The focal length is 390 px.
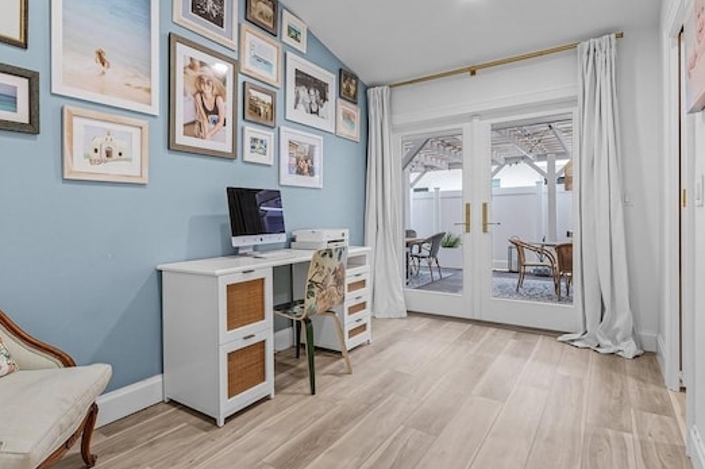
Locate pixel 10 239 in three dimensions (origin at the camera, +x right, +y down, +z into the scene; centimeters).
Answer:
(-150, 2, 158)

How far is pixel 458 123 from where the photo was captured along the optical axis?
3976mm

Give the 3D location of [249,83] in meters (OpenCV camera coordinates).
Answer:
(-0.77, -1.12, 2.76)

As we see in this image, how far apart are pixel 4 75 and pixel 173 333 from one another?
1.47 metres

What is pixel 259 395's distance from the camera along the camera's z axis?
222 cm

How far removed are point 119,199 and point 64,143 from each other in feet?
1.23

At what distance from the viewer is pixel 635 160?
3230 millimetres

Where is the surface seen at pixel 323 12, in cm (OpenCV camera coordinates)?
(-25, -186, 317)

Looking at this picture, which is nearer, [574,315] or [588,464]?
[588,464]

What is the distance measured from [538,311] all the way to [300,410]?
250 centimetres

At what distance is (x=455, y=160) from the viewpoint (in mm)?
4048

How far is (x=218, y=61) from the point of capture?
8.20ft

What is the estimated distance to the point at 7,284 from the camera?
159 centimetres

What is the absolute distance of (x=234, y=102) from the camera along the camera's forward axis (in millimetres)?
2640

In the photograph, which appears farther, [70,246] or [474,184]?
[474,184]

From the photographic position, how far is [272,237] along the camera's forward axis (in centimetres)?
273

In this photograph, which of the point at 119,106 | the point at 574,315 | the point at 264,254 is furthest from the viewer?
the point at 574,315

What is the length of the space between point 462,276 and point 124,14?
11.5 ft

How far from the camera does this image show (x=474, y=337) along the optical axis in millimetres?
3521

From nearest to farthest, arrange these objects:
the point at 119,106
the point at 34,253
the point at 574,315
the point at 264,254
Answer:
the point at 34,253 < the point at 119,106 < the point at 264,254 < the point at 574,315

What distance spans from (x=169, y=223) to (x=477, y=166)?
2896 millimetres

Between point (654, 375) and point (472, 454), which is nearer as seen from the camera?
point (472, 454)

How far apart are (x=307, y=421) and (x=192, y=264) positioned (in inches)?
42.3
